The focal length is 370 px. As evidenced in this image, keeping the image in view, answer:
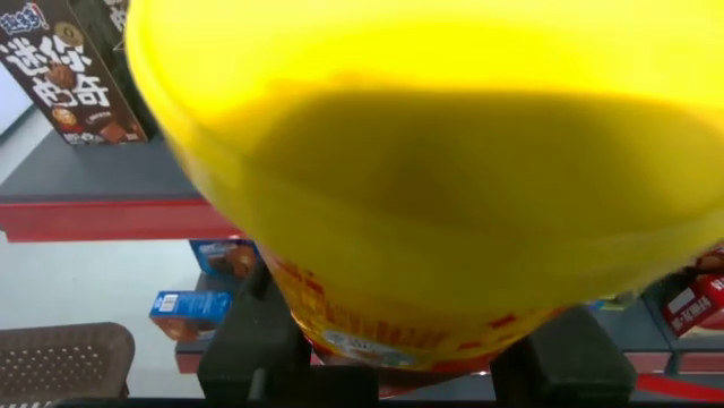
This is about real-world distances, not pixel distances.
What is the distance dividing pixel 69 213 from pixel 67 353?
0.399ft

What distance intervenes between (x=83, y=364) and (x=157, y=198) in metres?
0.143

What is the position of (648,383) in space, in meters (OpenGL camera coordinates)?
(0.504, -0.308, -0.641)

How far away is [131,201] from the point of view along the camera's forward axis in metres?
0.328

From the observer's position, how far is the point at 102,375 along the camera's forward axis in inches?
11.16

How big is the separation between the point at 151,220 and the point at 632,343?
76.8 centimetres

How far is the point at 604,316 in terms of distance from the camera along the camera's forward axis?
670 mm

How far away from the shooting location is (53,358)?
28.8 centimetres

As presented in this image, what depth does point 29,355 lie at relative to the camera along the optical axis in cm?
28.9

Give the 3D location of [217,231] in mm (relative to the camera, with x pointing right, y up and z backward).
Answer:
(-133, -21, -339)

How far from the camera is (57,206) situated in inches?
12.92

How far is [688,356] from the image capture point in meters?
0.613

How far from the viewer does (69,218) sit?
334 millimetres

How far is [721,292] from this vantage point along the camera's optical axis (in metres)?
0.577

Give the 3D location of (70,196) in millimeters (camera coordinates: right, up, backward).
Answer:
(-263, 11, -329)
